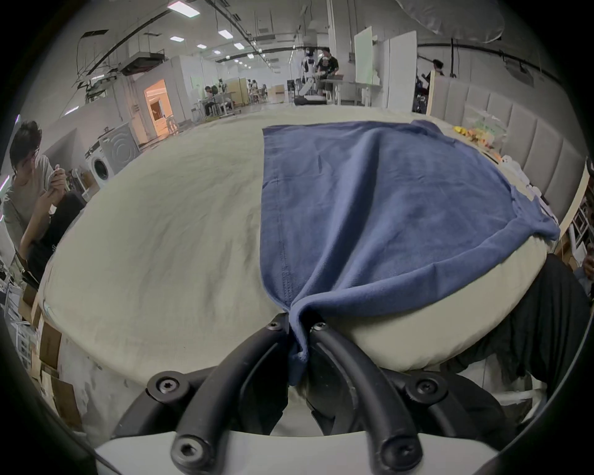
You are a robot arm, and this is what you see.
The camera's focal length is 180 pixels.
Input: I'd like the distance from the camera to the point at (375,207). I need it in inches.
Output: 7 in
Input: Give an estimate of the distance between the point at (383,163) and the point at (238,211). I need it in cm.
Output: 23 cm
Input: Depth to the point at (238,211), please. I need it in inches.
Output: 7 in
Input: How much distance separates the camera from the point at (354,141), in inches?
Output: 12 in
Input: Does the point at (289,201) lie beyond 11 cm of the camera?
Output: yes
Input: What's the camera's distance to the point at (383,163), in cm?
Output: 24 cm
